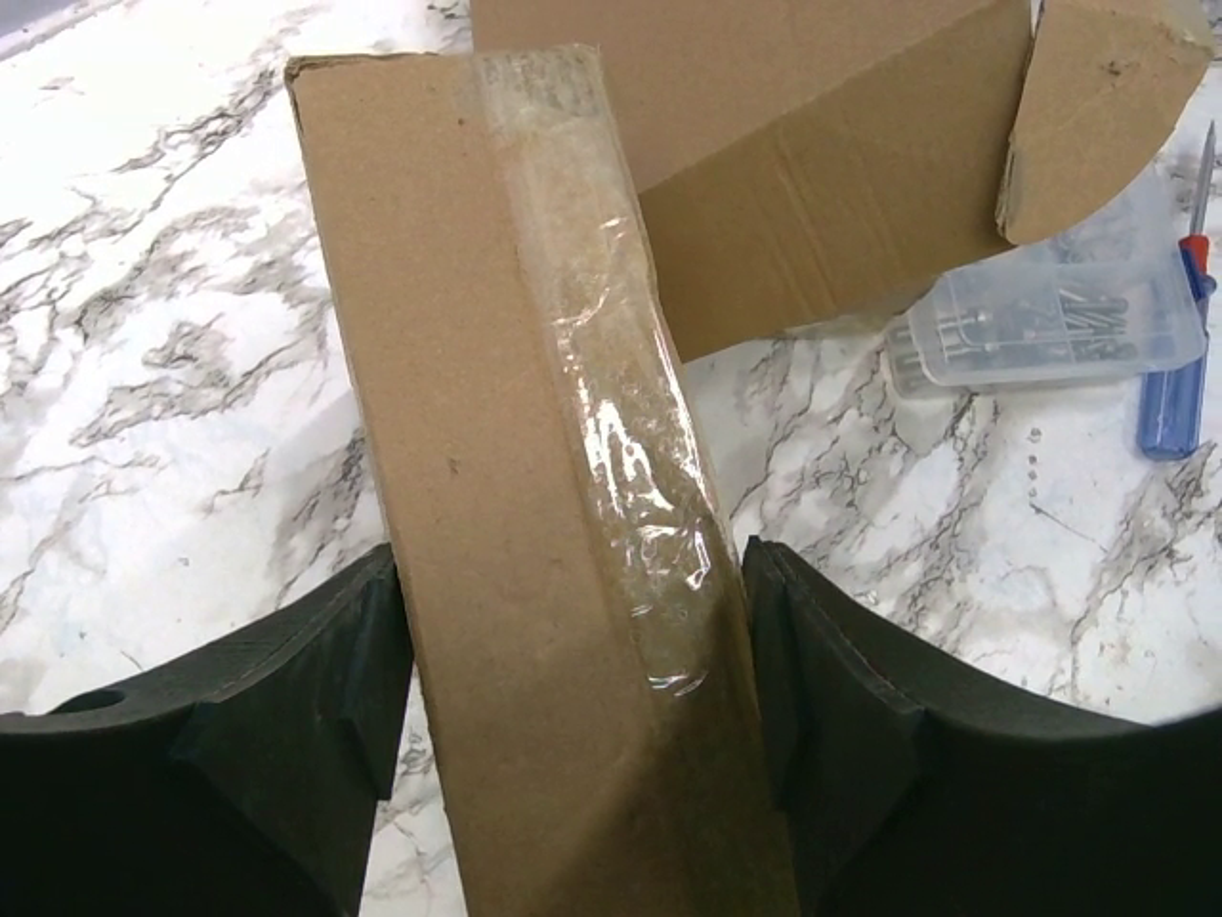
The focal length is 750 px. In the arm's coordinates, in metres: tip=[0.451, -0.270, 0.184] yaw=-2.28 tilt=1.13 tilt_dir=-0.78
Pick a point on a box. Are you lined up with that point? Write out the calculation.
Box: pixel (566, 558)
Where the gripper would land if it went straight down: (583, 562)
Error right in the image ≈ -0.004 m
Error up in the image ≈ -0.001 m
Image right, in the arm's axes = (cos(yaw), sin(yaw)) = (cos(-2.28), sin(-2.28)) = (-0.651, -0.759)
Image up, in the arm's axes = (-sin(yaw), cos(yaw)) = (0.759, -0.651)
Move = error right × image right + error up × image up = -0.004 × (-0.651, -0.759) + (-0.001) × (0.759, -0.651) = (0.002, 0.004) m
New position = tip + move = (0.451, -0.270) + (0.002, 0.004) = (0.453, -0.266) m
Length of the move = √(0.002² + 0.004²) = 0.004 m
Lined up (within 0.02 m)? 0.004 < 0.02, so yes
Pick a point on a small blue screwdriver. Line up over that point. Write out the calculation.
Small blue screwdriver: pixel (1169, 415)
Where the gripper would land if it went straight down: (583, 562)
Error right in the image ≈ 0.300 m
Error up in the image ≈ 0.096 m
Image right, in the arm's axes = (cos(yaw), sin(yaw)) = (cos(-2.28), sin(-2.28)) = (-0.651, -0.759)
Image up, in the arm's axes = (-sin(yaw), cos(yaw)) = (0.759, -0.651)
Move = error right × image right + error up × image up = 0.300 × (-0.651, -0.759) + 0.096 × (0.759, -0.651) = (-0.122, -0.290) m
New position = tip + move = (0.451, -0.270) + (-0.122, -0.290) = (0.329, -0.560) m
Length of the move = √((-0.122)² + (-0.290)²) = 0.315 m
Lined up before the move (within 0.02 m)? 0.315 ≥ 0.02, so no
